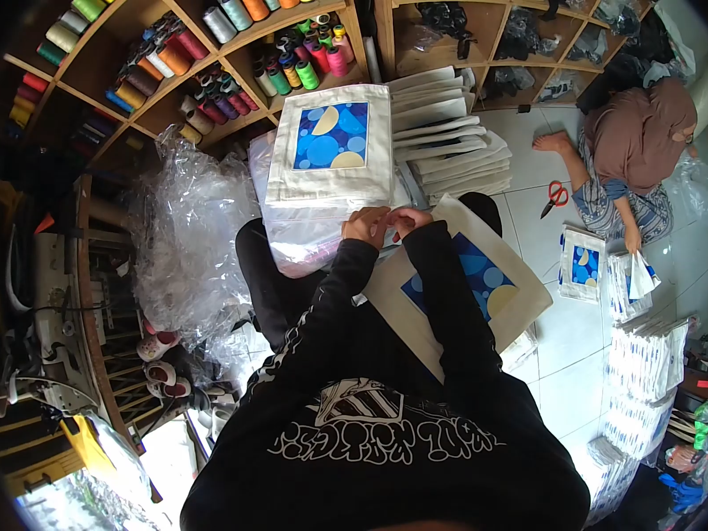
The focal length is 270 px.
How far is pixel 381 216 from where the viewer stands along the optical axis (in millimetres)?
494

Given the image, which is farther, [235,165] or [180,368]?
[180,368]

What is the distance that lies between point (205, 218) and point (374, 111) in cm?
57.6

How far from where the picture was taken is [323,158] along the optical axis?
529 millimetres

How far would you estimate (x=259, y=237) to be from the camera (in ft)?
1.787

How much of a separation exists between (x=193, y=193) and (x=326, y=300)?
0.589 meters

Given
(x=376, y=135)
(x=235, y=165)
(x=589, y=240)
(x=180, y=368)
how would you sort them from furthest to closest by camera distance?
(x=180, y=368) > (x=589, y=240) > (x=235, y=165) > (x=376, y=135)

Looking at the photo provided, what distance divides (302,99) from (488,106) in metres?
0.906

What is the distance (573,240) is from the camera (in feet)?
2.785

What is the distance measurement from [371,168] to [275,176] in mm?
203

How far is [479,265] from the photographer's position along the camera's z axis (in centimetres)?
44.8

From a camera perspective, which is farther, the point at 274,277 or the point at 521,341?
the point at 521,341

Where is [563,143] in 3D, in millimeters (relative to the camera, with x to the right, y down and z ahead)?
(937, -556, 858)

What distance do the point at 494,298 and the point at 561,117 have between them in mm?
1219

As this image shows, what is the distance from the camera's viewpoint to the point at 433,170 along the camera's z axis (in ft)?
2.266

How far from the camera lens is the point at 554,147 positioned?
34.21 inches

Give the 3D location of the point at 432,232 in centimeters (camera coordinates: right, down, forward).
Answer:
(13.4, -5.7, 45.0)

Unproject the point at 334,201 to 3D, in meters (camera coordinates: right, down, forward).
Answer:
(-0.040, -0.130, 0.542)

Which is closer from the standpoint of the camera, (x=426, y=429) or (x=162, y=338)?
(x=426, y=429)

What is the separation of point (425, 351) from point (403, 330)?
0.053 metres

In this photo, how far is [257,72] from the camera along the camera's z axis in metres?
0.652

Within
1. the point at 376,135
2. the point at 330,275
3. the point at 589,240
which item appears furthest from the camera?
the point at 589,240

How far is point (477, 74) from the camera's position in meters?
0.757
